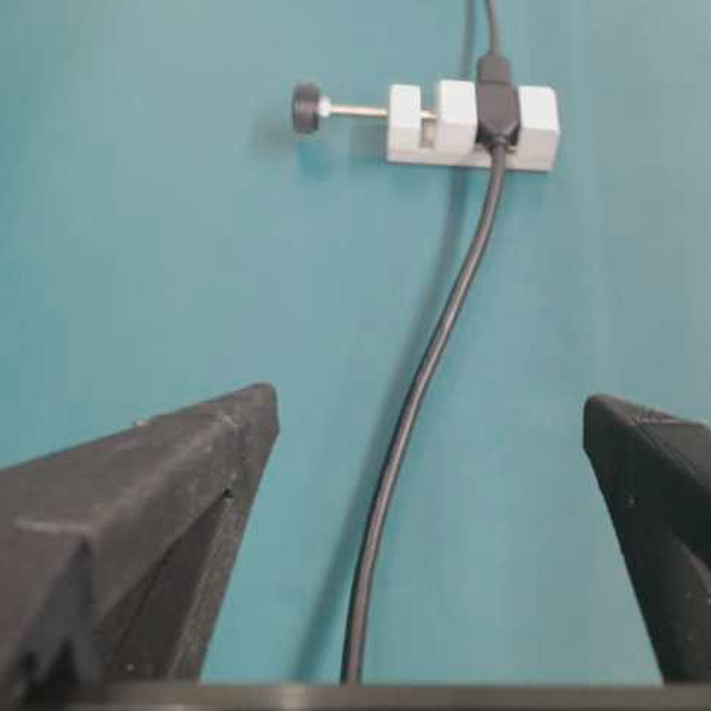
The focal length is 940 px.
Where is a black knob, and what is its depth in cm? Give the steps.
Pixel: (307, 95)
Opposite edges: (306, 83), (306, 132)
Size in pixels = 132 - 83 = 49 px
Physical size ~ 1.9 cm
Depth = focal length * physical size / size in pixels = 940 * 1.9 / 49 = 36.4 cm
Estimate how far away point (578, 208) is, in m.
0.377
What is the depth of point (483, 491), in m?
0.303
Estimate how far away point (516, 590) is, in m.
0.285
